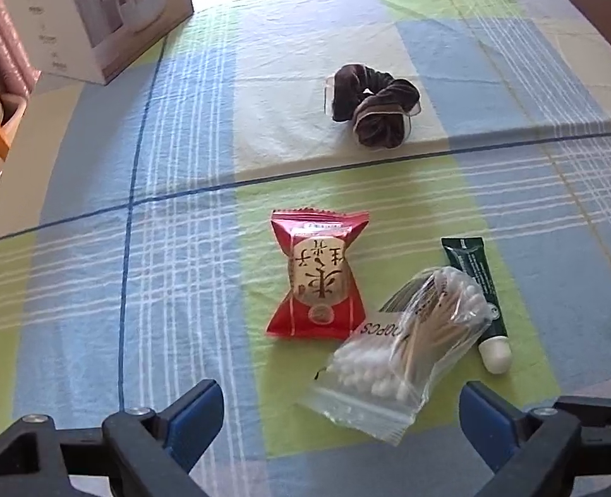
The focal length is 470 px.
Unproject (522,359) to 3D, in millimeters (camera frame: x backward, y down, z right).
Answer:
(-211, 54, 107)

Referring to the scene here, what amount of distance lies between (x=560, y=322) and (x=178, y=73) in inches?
13.45

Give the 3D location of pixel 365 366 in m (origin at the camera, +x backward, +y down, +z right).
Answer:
(-0.180, 0.046, 0.023)

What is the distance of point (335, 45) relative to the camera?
374mm

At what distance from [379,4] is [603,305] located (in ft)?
1.13

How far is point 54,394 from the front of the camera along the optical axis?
0.731 feet

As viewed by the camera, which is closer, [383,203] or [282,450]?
[282,450]

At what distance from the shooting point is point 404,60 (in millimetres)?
356

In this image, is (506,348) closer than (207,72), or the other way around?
(506,348)

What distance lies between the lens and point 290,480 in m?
0.19

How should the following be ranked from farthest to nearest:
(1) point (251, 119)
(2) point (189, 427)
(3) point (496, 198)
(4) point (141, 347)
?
(1) point (251, 119), (3) point (496, 198), (4) point (141, 347), (2) point (189, 427)

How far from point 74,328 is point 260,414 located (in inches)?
4.81

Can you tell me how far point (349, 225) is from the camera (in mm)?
236

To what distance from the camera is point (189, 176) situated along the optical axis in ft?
0.99

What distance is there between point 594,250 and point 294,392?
0.19 meters

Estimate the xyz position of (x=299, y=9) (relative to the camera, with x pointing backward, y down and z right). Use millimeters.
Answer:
(-417, -232, -9)

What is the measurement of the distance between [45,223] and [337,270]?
0.21 meters

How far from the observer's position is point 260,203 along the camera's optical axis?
285 mm

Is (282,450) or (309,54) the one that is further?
(309,54)

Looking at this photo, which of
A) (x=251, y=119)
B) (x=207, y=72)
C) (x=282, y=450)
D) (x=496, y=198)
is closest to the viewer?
(x=282, y=450)

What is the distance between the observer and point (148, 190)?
0.30 meters

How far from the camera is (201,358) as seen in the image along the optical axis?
0.23m

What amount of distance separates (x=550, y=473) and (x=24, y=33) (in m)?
0.50
